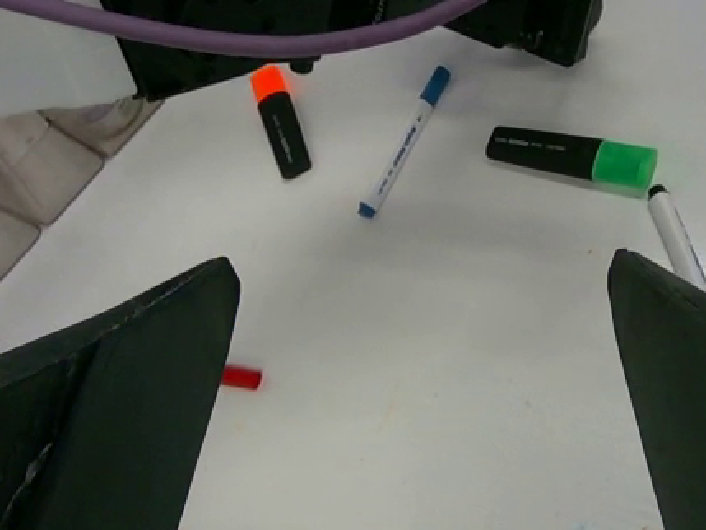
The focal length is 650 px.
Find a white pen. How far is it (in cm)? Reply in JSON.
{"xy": [428, 99], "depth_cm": 45.8}
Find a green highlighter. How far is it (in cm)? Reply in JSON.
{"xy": [596, 160], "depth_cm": 37.9}
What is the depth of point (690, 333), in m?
0.100
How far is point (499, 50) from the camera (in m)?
0.466
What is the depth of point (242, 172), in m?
0.497
